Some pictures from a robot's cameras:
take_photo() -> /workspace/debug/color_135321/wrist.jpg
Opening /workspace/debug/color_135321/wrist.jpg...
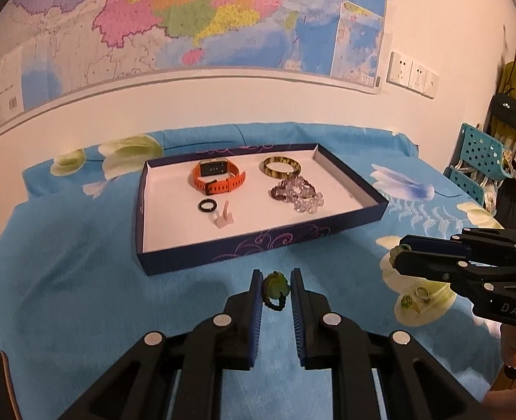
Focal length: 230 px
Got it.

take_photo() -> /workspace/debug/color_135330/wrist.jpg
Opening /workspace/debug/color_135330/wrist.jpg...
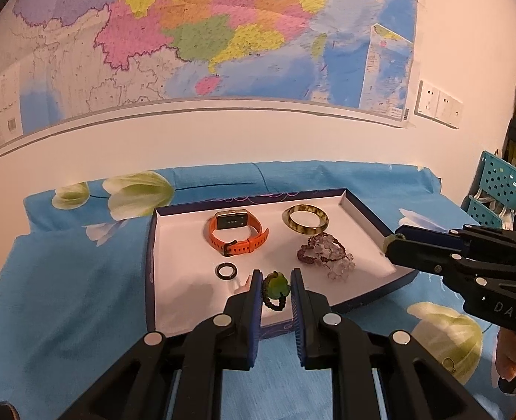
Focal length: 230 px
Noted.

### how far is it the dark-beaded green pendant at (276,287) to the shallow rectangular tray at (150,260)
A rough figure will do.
16 centimetres.

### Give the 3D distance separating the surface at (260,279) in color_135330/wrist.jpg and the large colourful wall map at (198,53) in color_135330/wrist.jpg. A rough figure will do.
31 centimetres.

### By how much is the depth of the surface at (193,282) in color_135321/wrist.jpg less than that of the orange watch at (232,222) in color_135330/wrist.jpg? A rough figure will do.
10 centimetres.

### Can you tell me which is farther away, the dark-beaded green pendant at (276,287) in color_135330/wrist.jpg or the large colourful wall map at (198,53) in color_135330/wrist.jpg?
The large colourful wall map.

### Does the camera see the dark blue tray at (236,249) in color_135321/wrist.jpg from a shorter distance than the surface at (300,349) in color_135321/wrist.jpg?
No.

